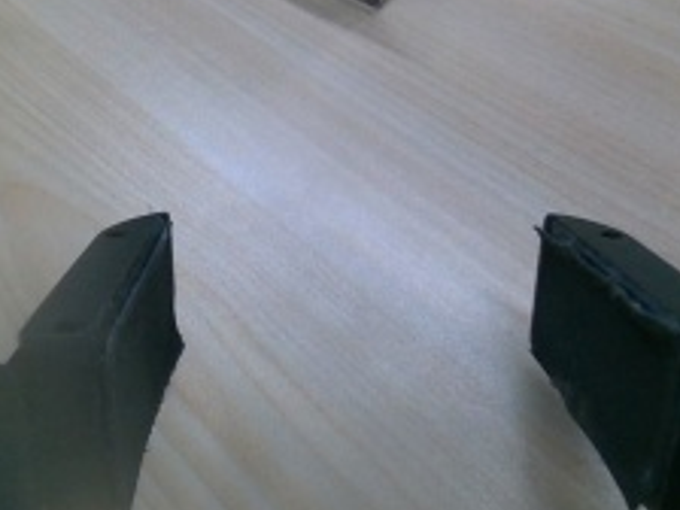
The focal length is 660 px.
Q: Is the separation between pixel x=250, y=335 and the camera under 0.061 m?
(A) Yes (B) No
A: B
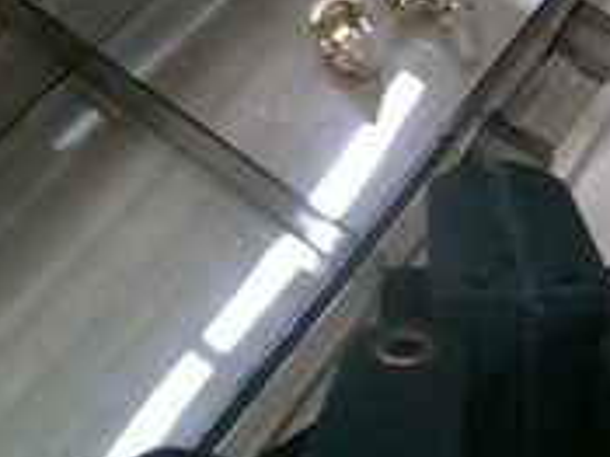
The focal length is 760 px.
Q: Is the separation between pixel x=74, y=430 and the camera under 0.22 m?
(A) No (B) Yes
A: B
